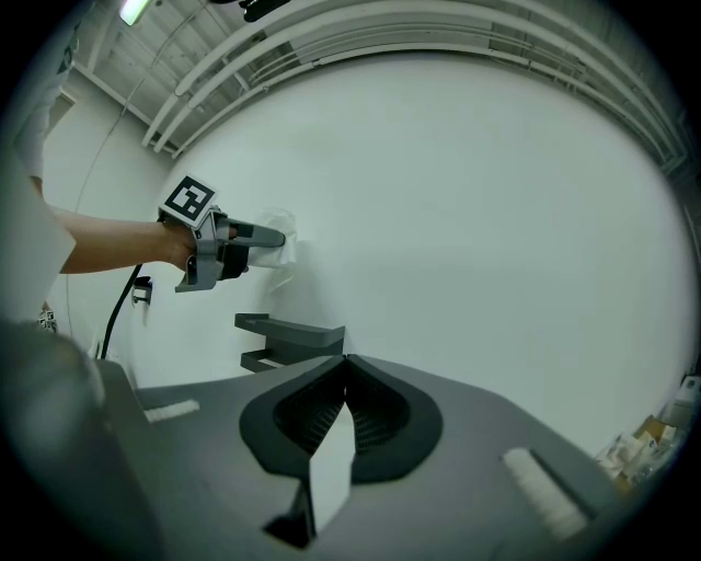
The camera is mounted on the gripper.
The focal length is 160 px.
Looking through the camera, the roll @ x=283, y=251 is about 0.270 m away.
The bare holder @ x=290, y=339 and the spot at x=448, y=267 differ in depth, and the closer of them is the bare holder @ x=290, y=339.
Of the spot at x=310, y=235 and the spot at x=199, y=286, the one farther from the camera is the spot at x=310, y=235.
Seen from the camera, of the spot at x=413, y=204 and the spot at x=322, y=148 the further one is the spot at x=322, y=148.
Measured point to point, the bare holder @ x=290, y=339 and the roll @ x=283, y=251 are 0.144 m apart.
